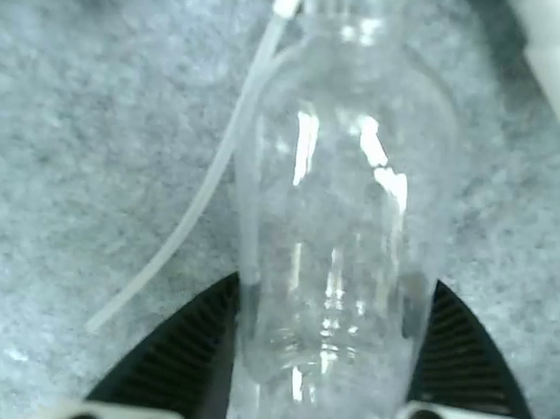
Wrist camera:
How far away from the viewer does the thin tube @ (183, 229) sit? Tell me briefly. -> The estimated depth of the thin tube @ (183, 229) from the camera is 0.119 m.
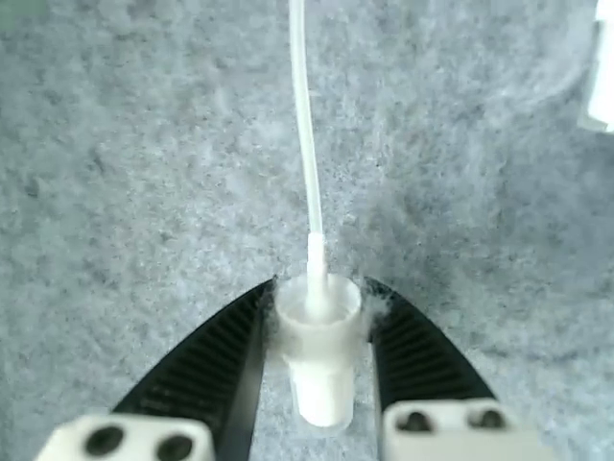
How far away from the viewer does the point at (357, 381) sit? Tell me briefly. -> The estimated depth of the point at (357, 381) from the camera is 0.162 m.
